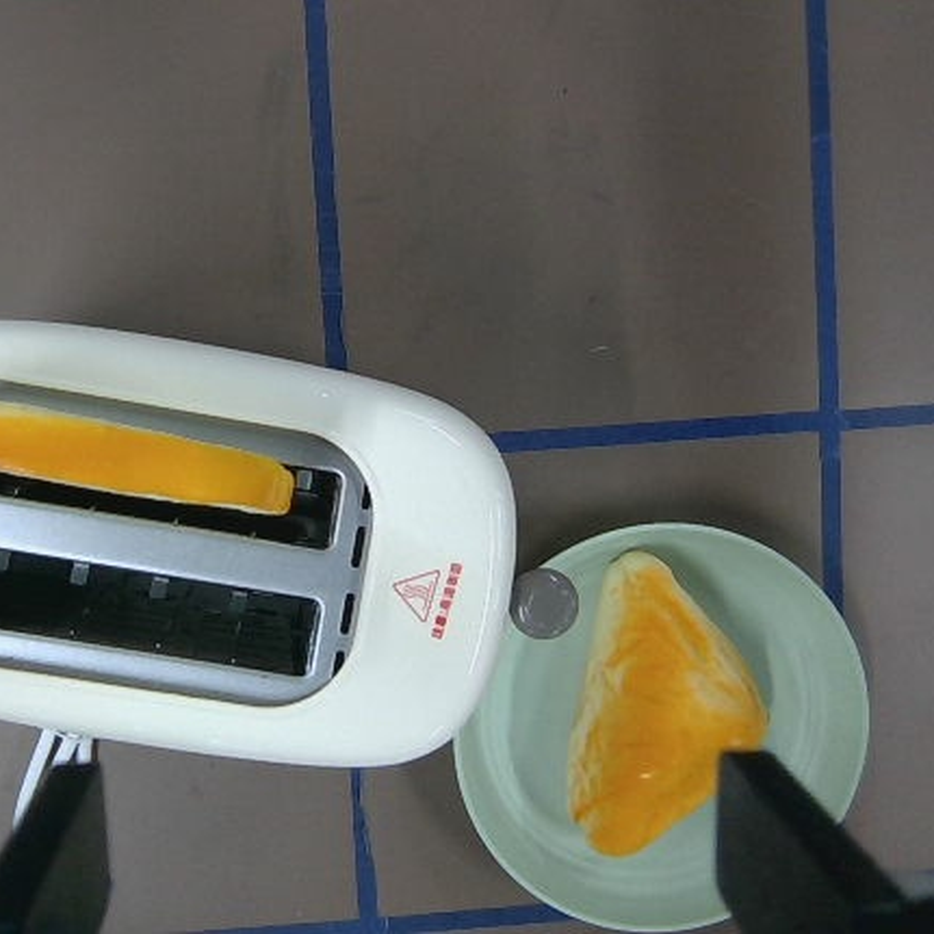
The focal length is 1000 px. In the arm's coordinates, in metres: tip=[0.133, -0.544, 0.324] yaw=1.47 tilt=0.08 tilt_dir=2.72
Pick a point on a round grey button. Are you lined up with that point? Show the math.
Round grey button: pixel (542, 603)
Going straight down, the gripper lands at: (357, 586)
Offset right in the image ≈ 0.065 m
Offset up in the image ≈ -0.011 m
Image right, in the arm's axes = (cos(yaw), sin(yaw)) = (cos(1.47), sin(1.47)) = (0.101, 0.995)
Image up, in the arm's axes = (-sin(yaw), cos(yaw)) = (-0.995, 0.101)
Move = offset right × image right + offset up × image up = 0.065 × (0.101, 0.995) + (-0.011) × (-0.995, 0.101) = (0.018, 0.064) m
Target = tip + move = (0.133, -0.544) + (0.018, 0.064) = (0.151, -0.480) m
Length of the move = √(0.018² + 0.064²) = 0.066 m
Lined up (within 0.02 m)? 0.066 ≥ 0.02, so no
